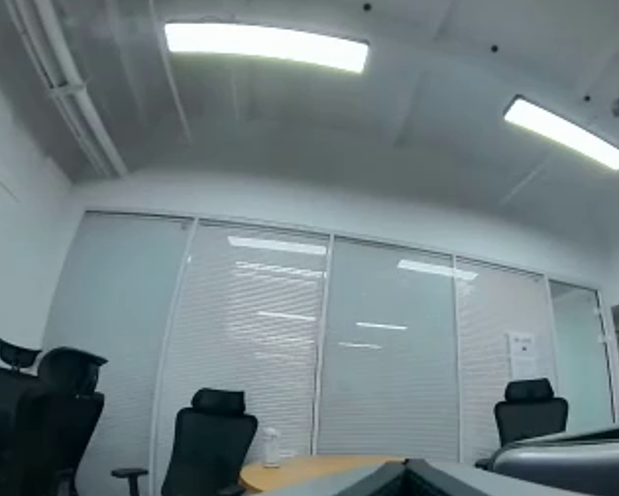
Question: Between pixel 395,99 and pixel 331,339, which is nearer the lens?
Answer: pixel 331,339

Question: Report the depth value at pixel 586,288. A rough figure will do.
Answer: 227 centimetres

Question: Is pixel 132,359 less than 96 centimetres out from the lens? Reply YES or NO.
Answer: NO

Question: Measure how much further back pixel 270,121 is relative to pixel 366,276. A rough figure will do.
Answer: 76 centimetres

Question: Find the distance between pixel 250,93 and the camera. A rough figure will do.
Answer: 276 centimetres

